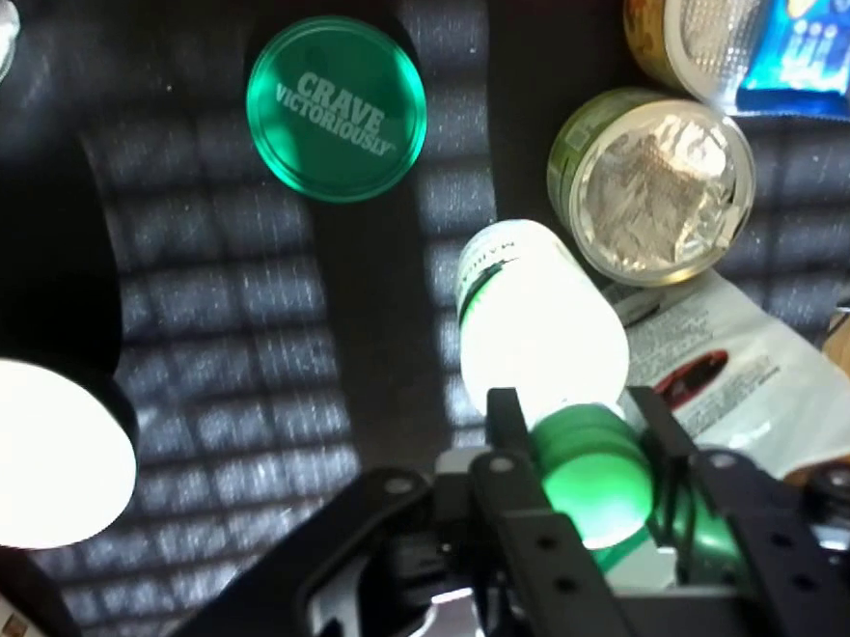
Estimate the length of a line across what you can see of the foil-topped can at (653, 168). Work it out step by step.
Actual size: about 8.6 cm
Endpoints: (629, 285), (668, 98)
Size in pixels = sqrt((668 - 629)^2 + (285 - 98)^2) = 191 px
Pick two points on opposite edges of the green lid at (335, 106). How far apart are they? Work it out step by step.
Actual size: about 8.8 cm
Endpoints: (245, 106), (425, 106)
Size in pixels = 425 - 245 = 180 px
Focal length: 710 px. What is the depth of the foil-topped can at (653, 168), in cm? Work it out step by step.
Depth = focal length * actual size / size in pixels = 710 * 8.6 / 191 = 32.0 cm
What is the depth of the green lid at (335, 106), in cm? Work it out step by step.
Depth = focal length * actual size / size in pixels = 710 * 8.8 / 180 = 34.7 cm
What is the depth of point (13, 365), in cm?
33.9
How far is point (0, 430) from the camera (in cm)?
35.4
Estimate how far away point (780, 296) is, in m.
0.423
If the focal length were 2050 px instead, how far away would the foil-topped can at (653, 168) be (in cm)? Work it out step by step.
Depth = focal length * actual size / size in pixels = 2050 * 8.6 / 191 = 92.3 cm
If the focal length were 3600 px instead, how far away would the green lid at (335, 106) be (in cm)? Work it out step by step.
Depth = focal length * actual size / size in pixels = 3600 * 8.8 / 180 = 176.0 cm
